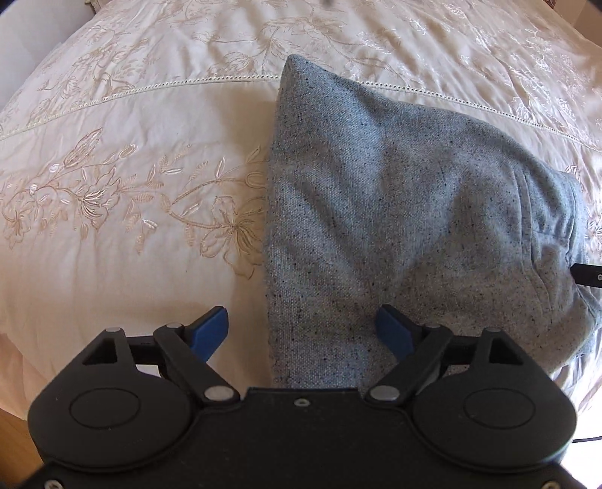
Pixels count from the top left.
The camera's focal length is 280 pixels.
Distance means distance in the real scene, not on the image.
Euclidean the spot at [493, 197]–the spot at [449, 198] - 3.4 cm
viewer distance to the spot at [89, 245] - 18.4 cm
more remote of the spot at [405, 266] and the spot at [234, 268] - the spot at [234, 268]
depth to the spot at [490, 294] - 14.4 cm
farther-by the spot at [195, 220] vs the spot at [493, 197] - 3.8 cm
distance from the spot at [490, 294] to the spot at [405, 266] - 6.0 cm
